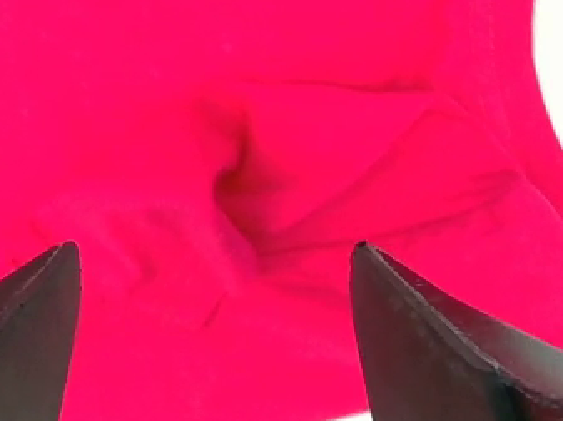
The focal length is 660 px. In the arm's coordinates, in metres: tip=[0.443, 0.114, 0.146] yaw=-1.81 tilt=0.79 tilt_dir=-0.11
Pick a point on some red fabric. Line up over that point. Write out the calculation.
Red fabric: at (192, 25)
Spot straight below the gripper: (255, 197)
Error right in the image ≈ -0.025 m
Error up in the image ≈ 0.069 m
Image right, in the arm's axes = (cos(yaw), sin(yaw)) = (cos(-1.81), sin(-1.81)) = (-0.237, -0.972)
Image up, in the arm's axes = (-sin(yaw), cos(yaw)) = (0.972, -0.237)
Move = error right × image right + error up × image up = -0.025 × (-0.237, -0.972) + 0.069 × (0.972, -0.237) = (0.073, 0.008) m
New position = tip + move = (0.443, 0.114) + (0.073, 0.008) = (0.516, 0.122) m
Distance to move = √(0.073² + 0.008²) = 0.073 m
Lined up before the move (within 0.02 m)? 0.073 ≥ 0.02, so no
